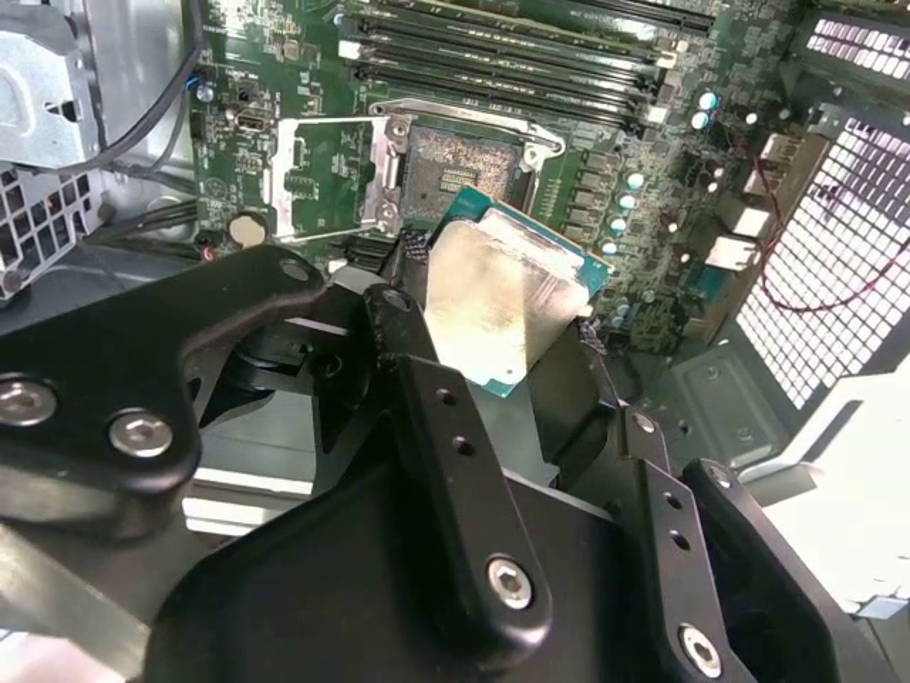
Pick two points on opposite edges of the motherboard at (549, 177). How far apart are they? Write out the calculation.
Real size ≈ 29.3 cm
Edges: (198, 177), (742, 177)
Size in pixels = 742 − 198 = 544 px
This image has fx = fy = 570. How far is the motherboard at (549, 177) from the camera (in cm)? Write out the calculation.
Distance from the camera = focal length × real size ÷ size in pixels = 570 × 29.3 ÷ 544 = 30.7 cm
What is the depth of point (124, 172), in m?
0.320
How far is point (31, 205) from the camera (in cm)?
27.4
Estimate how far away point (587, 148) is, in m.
0.294
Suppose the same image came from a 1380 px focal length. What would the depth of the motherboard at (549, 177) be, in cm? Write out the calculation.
Distance from the camera = focal length × real size ÷ size in pixels = 1380 × 29.3 ÷ 544 = 74.3 cm
